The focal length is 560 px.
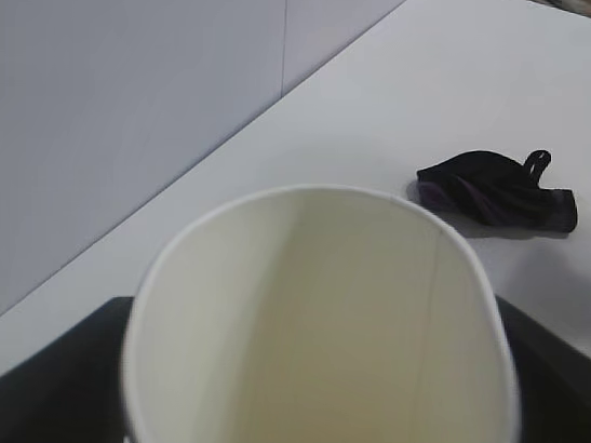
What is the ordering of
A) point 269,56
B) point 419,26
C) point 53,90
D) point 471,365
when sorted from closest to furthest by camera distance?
point 471,365 < point 53,90 < point 269,56 < point 419,26

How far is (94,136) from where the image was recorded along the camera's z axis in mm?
378

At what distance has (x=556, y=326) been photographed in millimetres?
393

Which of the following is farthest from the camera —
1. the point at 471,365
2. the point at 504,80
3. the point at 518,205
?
the point at 504,80

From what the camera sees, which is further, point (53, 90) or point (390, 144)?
point (390, 144)

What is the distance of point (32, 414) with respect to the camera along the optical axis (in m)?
0.077

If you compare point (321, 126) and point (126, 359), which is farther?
point (321, 126)

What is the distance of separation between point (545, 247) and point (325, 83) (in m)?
0.274

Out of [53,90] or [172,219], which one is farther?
[172,219]

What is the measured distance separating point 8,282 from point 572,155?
1.543 feet

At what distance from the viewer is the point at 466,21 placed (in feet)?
2.229

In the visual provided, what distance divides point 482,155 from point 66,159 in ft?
1.034

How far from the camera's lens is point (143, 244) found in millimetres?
439

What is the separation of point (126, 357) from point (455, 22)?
674mm

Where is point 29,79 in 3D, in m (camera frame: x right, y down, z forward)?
(-0.149, -0.080, 0.316)

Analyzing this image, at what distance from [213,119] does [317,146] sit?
98mm

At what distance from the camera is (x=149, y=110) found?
410mm

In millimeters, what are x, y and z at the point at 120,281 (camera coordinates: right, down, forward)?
(-129, 44, 418)

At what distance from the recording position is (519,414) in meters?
0.096

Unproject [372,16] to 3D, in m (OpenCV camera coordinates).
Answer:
(0.090, -0.239, 0.644)

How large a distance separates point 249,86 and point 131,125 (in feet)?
0.447

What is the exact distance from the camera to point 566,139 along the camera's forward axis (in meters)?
0.519

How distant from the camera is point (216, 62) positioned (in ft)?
1.464
